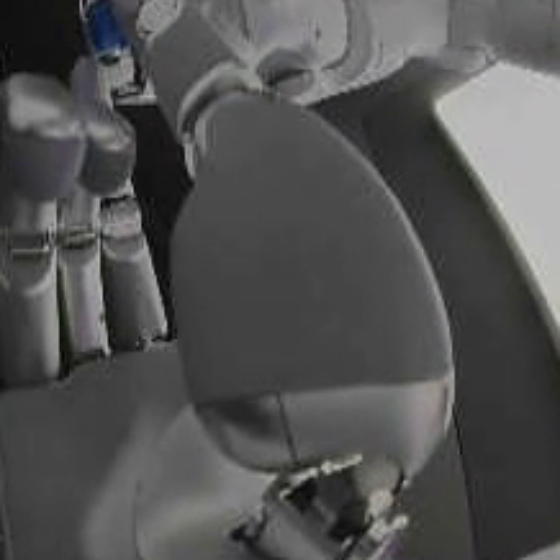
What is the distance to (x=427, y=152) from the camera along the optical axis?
2.251 m

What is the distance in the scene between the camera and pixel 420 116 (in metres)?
2.338

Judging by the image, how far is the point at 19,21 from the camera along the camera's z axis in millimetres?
618

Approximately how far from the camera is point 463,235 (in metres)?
2.038

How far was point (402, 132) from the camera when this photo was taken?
2.360 meters

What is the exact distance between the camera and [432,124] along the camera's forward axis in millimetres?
2288
